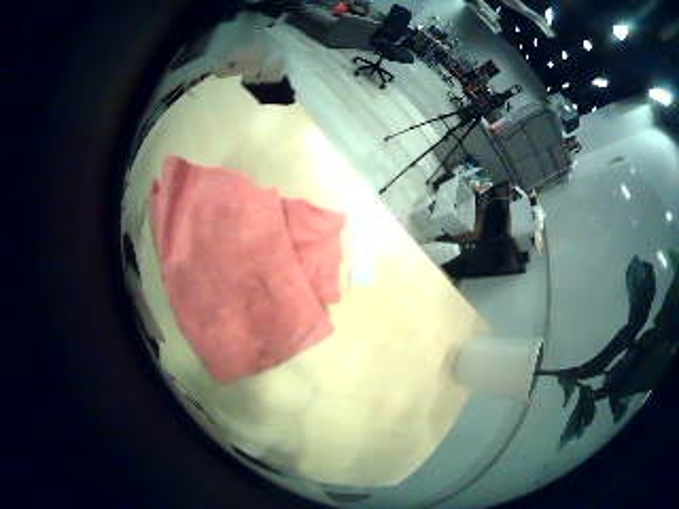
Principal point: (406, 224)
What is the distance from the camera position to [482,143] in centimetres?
150.9

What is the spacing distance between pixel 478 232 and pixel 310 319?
1173mm

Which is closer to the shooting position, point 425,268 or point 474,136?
point 425,268

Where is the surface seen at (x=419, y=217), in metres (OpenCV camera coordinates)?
(0.098, -0.057, 1.315)

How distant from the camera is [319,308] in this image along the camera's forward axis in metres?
0.182

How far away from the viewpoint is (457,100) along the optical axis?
342.0 cm

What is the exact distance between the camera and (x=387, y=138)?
146.9cm

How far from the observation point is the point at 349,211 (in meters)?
0.286

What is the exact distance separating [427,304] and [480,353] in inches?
8.11

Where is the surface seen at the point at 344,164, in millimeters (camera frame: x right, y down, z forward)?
(-130, -124, 305)

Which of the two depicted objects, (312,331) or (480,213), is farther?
(480,213)

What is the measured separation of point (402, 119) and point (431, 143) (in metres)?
0.513

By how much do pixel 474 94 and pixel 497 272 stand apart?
13.332ft

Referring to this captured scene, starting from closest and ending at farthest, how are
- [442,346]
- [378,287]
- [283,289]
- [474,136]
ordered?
[283,289] → [378,287] → [442,346] → [474,136]

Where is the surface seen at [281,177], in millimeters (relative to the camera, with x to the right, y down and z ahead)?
(-213, -80, 219)

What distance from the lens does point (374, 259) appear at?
29.3 cm

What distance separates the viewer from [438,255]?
43.38 inches

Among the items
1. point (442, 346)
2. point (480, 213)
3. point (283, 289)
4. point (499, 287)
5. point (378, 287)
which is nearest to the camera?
point (283, 289)

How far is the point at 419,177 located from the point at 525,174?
1.204 meters

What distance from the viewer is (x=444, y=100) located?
10.111ft

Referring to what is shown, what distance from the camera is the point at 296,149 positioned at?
24.5 centimetres

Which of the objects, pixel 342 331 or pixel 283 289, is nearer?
pixel 283 289

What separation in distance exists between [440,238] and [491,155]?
3.629 feet
